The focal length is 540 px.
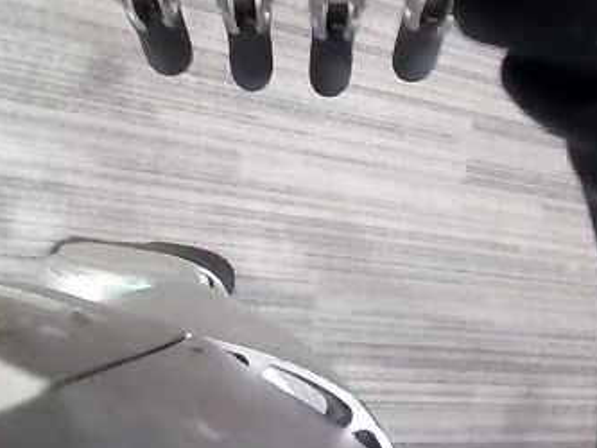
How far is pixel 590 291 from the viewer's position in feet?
2.573

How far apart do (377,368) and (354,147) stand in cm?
27.5

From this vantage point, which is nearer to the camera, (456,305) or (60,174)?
(60,174)

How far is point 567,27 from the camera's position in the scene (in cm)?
5.9

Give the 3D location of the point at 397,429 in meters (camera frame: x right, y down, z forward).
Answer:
(0.125, 0.258, 0.685)

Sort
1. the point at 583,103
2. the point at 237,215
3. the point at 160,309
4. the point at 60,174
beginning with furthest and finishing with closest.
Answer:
1. the point at 237,215
2. the point at 60,174
3. the point at 160,309
4. the point at 583,103

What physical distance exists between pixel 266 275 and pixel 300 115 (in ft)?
0.631

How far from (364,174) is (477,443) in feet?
1.280

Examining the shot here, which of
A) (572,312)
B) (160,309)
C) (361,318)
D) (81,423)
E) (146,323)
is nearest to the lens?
(81,423)

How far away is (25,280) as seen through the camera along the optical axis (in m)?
0.543

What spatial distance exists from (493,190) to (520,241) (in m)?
0.081

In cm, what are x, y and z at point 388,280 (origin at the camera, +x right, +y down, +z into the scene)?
(11.3, 7.1, 68.1)

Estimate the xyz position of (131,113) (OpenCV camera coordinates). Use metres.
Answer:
(-0.175, -0.117, 0.573)

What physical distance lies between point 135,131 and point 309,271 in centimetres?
25.1

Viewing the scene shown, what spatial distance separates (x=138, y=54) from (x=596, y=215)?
1.860 feet

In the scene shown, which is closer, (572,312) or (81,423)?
(81,423)

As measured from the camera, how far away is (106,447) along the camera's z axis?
0.096m

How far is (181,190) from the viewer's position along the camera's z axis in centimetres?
59.2

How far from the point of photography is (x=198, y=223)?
599mm

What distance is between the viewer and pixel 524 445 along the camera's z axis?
748 millimetres

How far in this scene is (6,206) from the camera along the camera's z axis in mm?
536

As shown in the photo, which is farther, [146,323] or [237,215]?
[237,215]

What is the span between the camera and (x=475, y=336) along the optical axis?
2.365 ft
